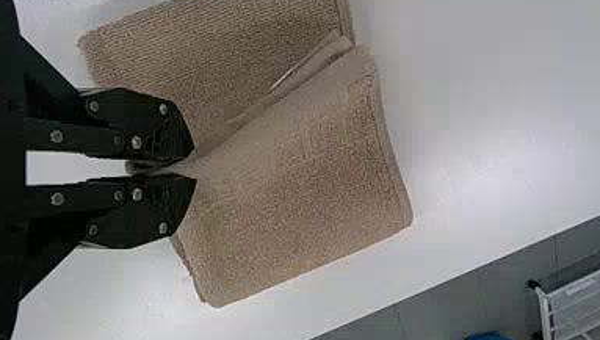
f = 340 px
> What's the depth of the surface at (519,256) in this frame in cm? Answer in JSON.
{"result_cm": 151.8}
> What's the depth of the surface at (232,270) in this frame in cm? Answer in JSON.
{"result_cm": 29.6}
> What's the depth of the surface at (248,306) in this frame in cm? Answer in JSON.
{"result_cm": 34.6}
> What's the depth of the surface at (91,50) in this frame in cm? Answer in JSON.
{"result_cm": 24.2}
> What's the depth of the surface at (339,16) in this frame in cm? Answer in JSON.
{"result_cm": 25.9}
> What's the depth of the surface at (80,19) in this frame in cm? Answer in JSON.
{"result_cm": 24.0}
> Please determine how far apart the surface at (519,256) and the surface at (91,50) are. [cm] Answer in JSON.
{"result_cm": 178.4}
